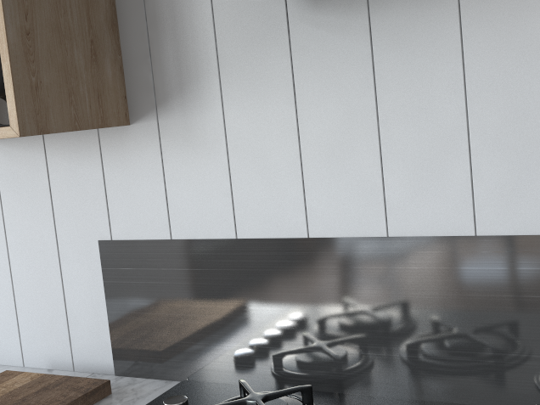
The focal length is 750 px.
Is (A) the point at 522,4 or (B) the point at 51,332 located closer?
(A) the point at 522,4

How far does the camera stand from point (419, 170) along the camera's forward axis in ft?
4.13

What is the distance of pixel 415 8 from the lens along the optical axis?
4.00 feet

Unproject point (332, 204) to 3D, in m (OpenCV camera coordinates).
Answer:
(0.11, 0.00, 1.34)

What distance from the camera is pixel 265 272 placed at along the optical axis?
4.69 feet

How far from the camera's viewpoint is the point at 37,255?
1.70 meters

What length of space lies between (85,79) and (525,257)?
2.79ft

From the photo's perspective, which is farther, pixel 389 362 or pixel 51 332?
pixel 51 332

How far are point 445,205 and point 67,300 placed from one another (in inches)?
34.7

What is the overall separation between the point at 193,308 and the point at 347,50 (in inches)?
23.8

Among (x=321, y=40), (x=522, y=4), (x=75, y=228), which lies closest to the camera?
(x=522, y=4)

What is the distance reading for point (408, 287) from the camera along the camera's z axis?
1.30m

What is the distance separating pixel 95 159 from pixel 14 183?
25cm

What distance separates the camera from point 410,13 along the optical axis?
1223 mm

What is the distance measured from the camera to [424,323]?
4.25 feet

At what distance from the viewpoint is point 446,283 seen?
1267 millimetres

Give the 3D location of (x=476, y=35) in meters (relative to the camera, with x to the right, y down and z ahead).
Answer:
(0.33, -0.27, 1.18)

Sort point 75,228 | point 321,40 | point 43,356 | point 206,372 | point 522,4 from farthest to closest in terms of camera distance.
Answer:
point 43,356, point 75,228, point 206,372, point 321,40, point 522,4

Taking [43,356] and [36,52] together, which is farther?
[43,356]

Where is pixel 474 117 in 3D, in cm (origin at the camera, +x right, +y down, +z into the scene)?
(33, -14, 120)

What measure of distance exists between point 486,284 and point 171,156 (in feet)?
2.13

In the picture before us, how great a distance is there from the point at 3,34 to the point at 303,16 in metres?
0.51

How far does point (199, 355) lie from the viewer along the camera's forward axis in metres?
1.53
